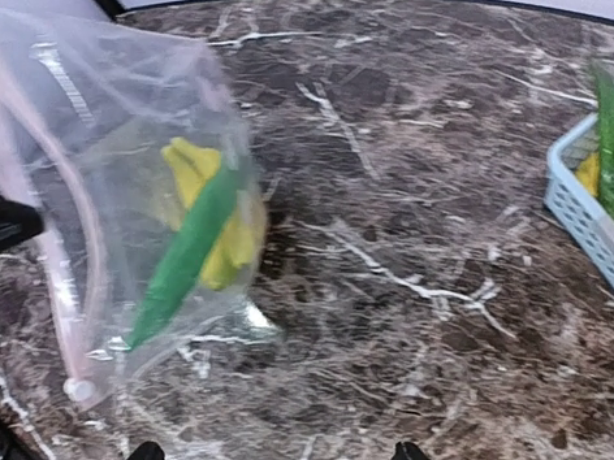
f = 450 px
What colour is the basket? Light blue
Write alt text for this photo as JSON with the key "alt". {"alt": "A clear zip bag holding a long green item and yellow items above a dark marbled surface, with a light blue basket at the right edge."}
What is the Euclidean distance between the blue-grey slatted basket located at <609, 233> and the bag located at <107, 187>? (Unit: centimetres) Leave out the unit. 31.6
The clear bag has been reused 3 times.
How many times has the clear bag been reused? The clear bag has been reused 3 times.
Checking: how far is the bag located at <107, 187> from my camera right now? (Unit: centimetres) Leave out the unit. 20.0
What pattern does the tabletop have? Marbled, with pale veins
